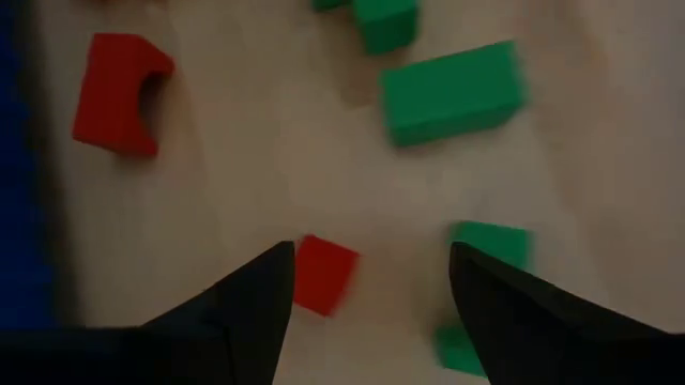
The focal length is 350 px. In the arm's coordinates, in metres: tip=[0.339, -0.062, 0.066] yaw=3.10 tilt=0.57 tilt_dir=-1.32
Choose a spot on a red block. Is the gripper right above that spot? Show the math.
Red block: pixel (322, 275)
Where the gripper would land: (390, 259)
Error right in the image ≈ -0.029 m
Error up in the image ≈ -0.007 m
Image right, in the arm's axes = (cos(yaw), sin(yaw)) = (cos(3.10), sin(3.10)) = (-0.999, 0.042)
Image up, in the arm's axes = (-sin(yaw), cos(yaw)) = (-0.042, -0.999)
Move = error right * image right + error up * image up = -0.029 * (-0.999, 0.042) + (-0.007) * (-0.042, -0.999) = (0.029, 0.006) m
Goal = tip + move = (0.339, -0.062) + (0.029, 0.006) = (0.368, -0.056) m
Distance to move = sqrt(0.029^2 + 0.006^2) = 0.030 m
Lined up (within 0.02 m)? 0.030 >= 0.02, so no
